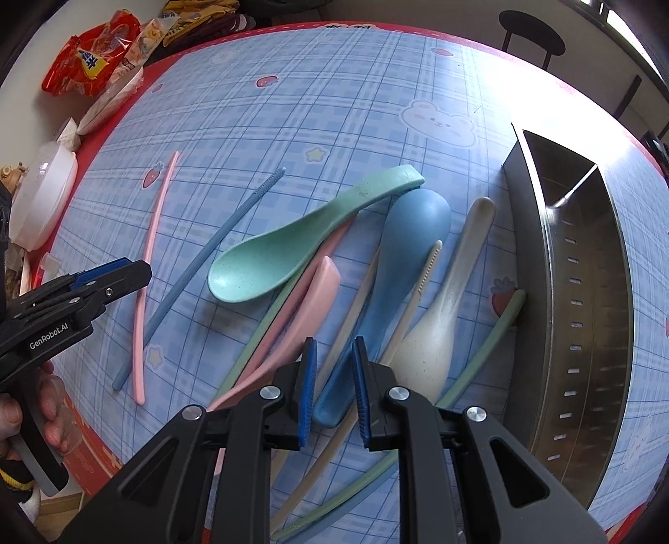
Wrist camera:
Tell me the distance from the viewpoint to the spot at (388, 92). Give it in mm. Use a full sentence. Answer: In this image, the depth of the spot at (388, 92) is roughly 188 mm.
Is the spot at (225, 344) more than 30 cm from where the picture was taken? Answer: no
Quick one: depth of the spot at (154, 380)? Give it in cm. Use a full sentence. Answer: The camera sees the spot at (154, 380) at a depth of 14.3 cm.
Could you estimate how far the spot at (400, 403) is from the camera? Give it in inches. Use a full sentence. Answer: The range from the camera to the spot at (400, 403) is 2.8 in.
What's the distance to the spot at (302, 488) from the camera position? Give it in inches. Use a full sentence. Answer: Along the camera's viewing axis, the spot at (302, 488) is 4.5 in out.
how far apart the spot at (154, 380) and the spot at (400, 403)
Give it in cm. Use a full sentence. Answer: The spot at (400, 403) lies at a distance from the spot at (154, 380) of about 17.1 cm.
